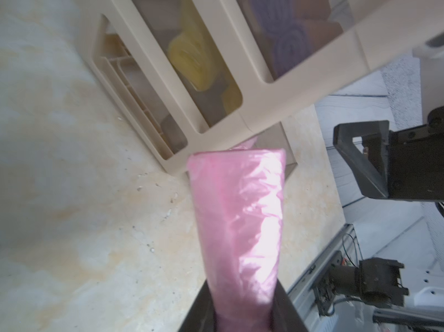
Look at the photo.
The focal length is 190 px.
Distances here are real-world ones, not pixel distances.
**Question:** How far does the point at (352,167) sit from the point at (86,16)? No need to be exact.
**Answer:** The distance from the point at (86,16) to the point at (352,167) is 25 centimeters.

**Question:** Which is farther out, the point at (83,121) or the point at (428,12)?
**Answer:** Comparing the point at (428,12) and the point at (83,121), the more distant object is the point at (83,121).

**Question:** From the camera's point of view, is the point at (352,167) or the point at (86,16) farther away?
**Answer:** Between the point at (86,16) and the point at (352,167), the greater distance from the camera belongs to the point at (86,16).

